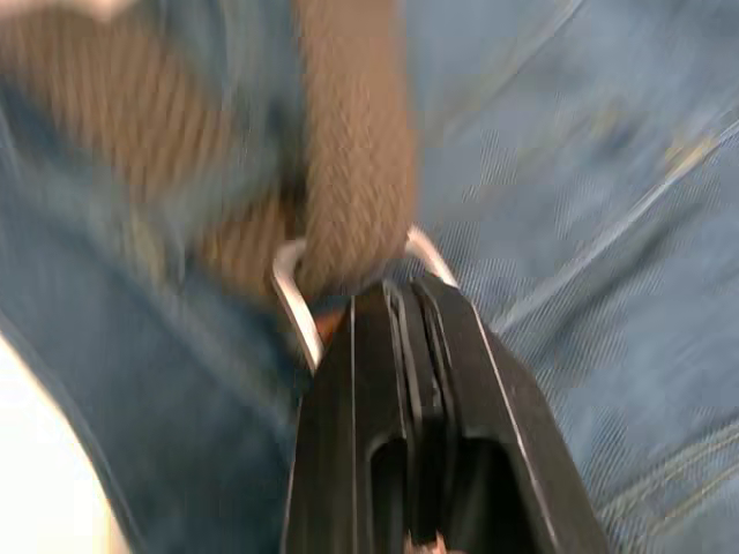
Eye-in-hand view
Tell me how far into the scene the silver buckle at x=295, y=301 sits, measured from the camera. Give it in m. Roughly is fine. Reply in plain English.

Measured from the camera, the silver buckle at x=295, y=301 is 0.09 meters away.

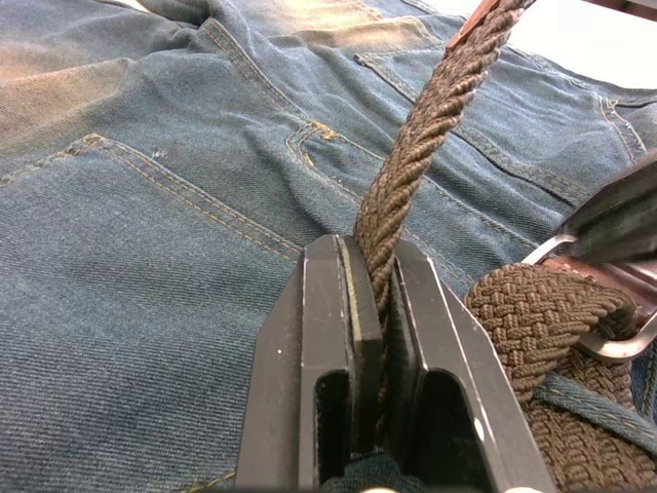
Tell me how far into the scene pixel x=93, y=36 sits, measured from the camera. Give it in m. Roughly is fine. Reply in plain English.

Measured from the camera, pixel x=93, y=36 is 0.26 meters away.

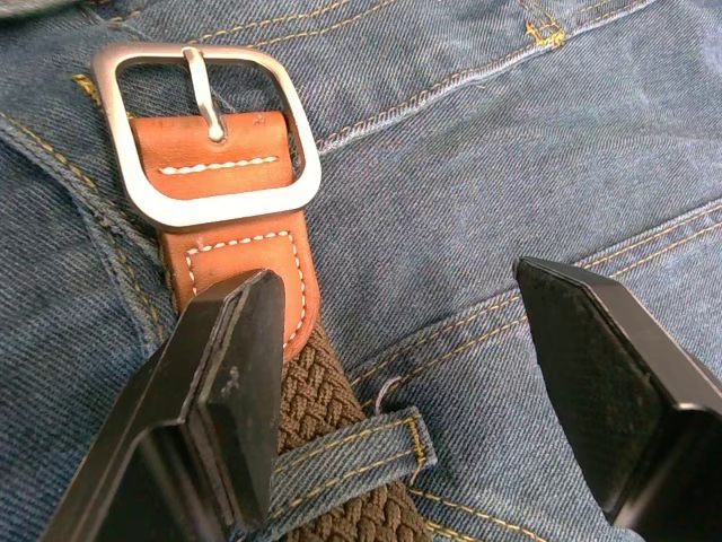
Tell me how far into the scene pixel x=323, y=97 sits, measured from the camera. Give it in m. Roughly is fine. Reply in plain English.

Measured from the camera, pixel x=323, y=97 is 0.13 meters away.

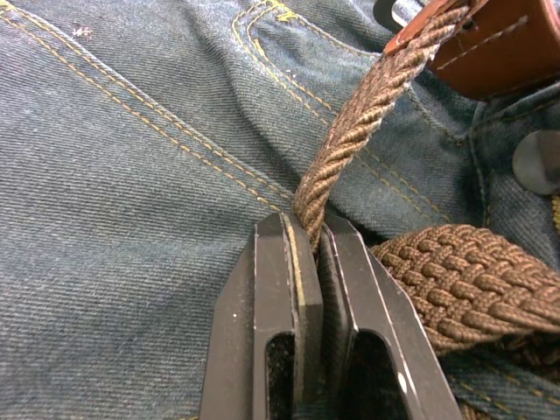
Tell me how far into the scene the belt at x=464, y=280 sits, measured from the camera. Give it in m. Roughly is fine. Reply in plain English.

Measured from the camera, the belt at x=464, y=280 is 0.07 meters away.

